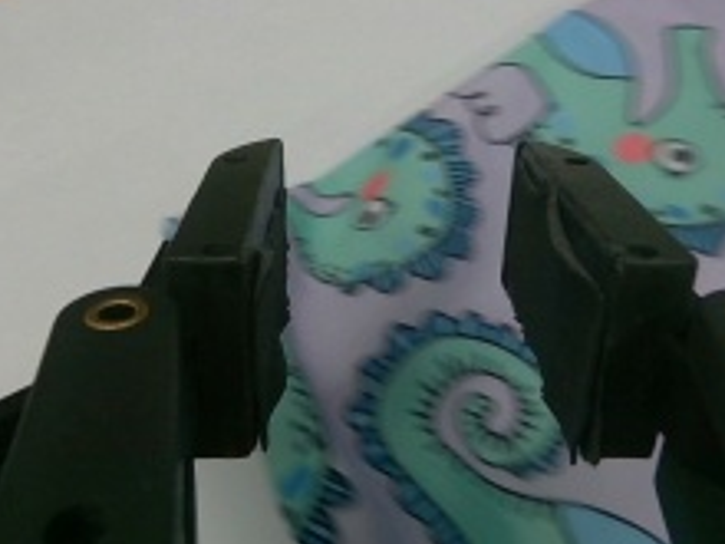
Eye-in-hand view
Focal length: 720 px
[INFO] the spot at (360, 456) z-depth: 14.1 centimeters.
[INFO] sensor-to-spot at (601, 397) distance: 8.3 centimeters.
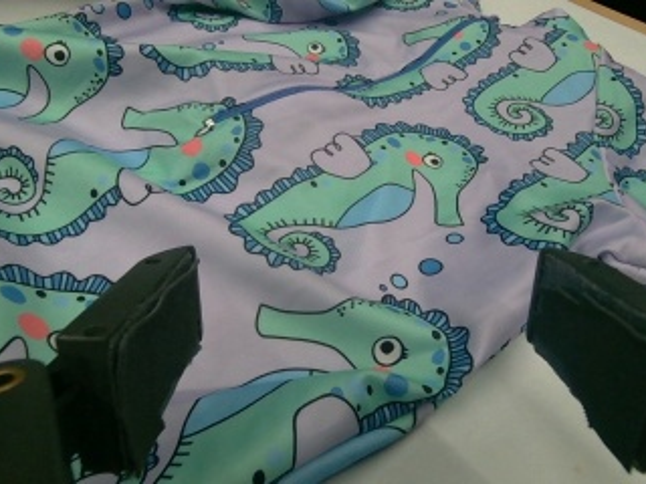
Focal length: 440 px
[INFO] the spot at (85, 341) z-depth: 6.2 centimeters.
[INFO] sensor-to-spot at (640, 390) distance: 6.7 centimeters.
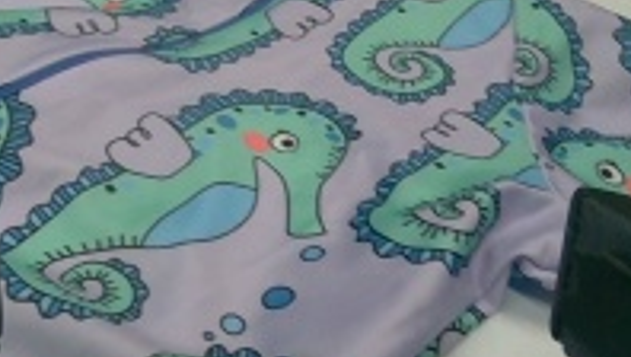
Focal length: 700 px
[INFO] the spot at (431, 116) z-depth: 23.3 centimeters.
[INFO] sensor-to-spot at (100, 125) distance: 20.0 centimeters.
